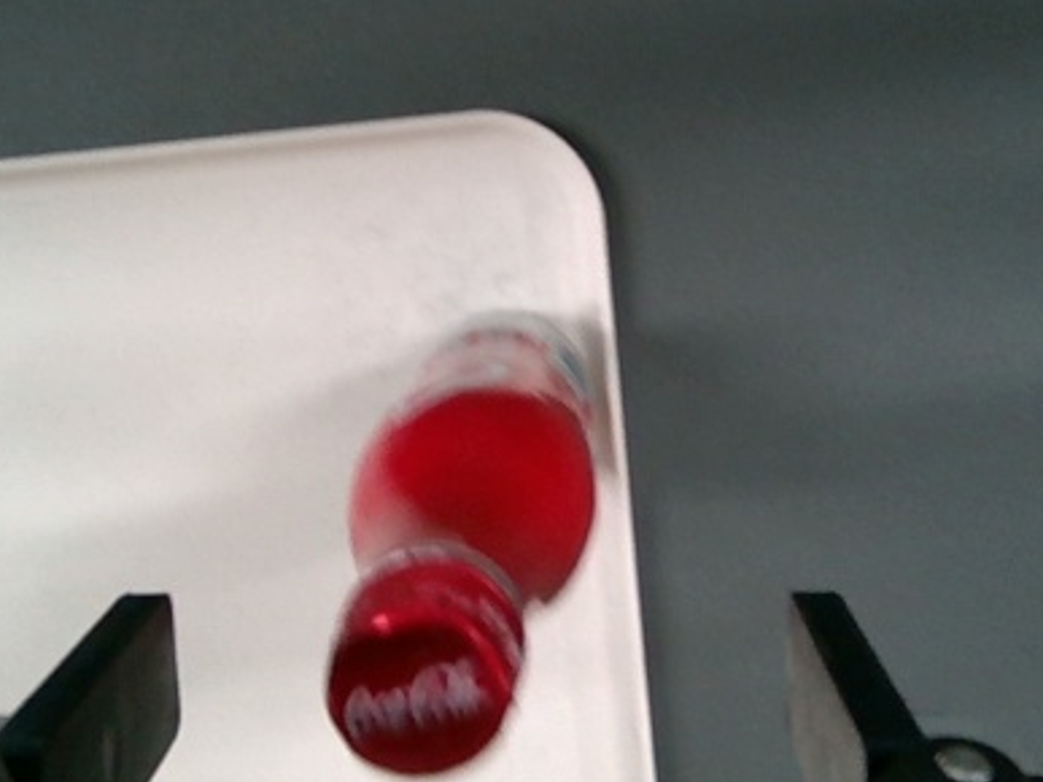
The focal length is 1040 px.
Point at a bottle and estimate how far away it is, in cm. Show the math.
Pixel: (472, 500)
Edge pixels: (352, 529), (576, 559)
Apparent span = sqrt((576 - 352)^2 + (559 - 529)^2) = 226 px
True span ≈ 4.7 cm
Distance from the camera = focal length * true span / apparent span = 1040 * 4.7 / 226 = 21.6 cm
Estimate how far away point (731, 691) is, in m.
0.34
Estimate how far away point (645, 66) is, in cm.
31.5
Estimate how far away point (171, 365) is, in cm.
32.1
